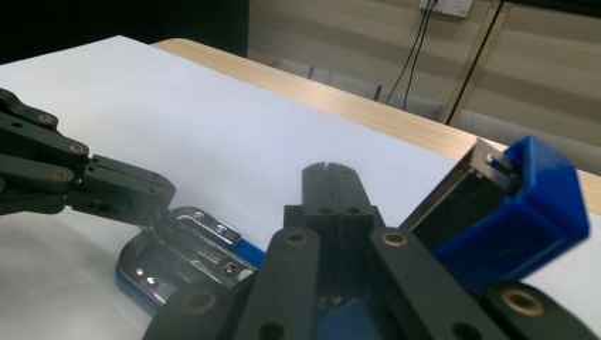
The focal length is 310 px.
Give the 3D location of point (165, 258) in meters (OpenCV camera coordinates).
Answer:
(-0.068, 0.045, 0.155)

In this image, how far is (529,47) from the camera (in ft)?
3.512

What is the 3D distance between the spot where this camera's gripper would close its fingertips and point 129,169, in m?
0.098

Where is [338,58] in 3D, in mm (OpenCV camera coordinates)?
(171, -498, 1384)

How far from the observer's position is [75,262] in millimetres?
170

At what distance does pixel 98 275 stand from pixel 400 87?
1.352 m

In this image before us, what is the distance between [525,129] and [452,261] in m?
1.438

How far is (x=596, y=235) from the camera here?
0.706ft

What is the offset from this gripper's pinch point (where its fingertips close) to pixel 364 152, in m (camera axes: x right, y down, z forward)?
(0.048, -0.022, 0.158)

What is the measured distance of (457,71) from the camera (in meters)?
1.208

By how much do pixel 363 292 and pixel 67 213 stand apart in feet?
0.669

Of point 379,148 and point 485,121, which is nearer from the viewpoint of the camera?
point 379,148

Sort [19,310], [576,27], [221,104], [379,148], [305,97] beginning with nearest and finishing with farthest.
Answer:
[19,310] → [379,148] → [221,104] → [305,97] → [576,27]

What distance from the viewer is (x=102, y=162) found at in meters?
0.142

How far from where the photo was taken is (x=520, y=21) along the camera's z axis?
1044 millimetres

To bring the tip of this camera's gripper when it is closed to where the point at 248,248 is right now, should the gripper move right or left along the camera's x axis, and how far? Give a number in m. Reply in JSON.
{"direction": "left", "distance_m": 0.037}

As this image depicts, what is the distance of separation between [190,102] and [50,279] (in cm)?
19.9

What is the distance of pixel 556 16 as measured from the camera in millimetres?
1000

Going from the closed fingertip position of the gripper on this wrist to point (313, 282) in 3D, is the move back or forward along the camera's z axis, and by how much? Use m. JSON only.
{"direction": "back", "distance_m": 0.058}

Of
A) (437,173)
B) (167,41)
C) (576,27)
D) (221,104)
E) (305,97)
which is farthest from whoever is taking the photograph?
(576,27)

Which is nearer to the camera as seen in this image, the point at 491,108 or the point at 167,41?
the point at 167,41

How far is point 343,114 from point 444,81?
1.076 meters

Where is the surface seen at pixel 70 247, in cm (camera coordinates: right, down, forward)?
(-13.4, 4.5, 17.8)

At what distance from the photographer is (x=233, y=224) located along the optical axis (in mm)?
200

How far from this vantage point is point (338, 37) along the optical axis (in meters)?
1.330

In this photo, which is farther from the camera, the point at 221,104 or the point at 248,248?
the point at 221,104

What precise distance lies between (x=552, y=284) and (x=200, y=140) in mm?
267
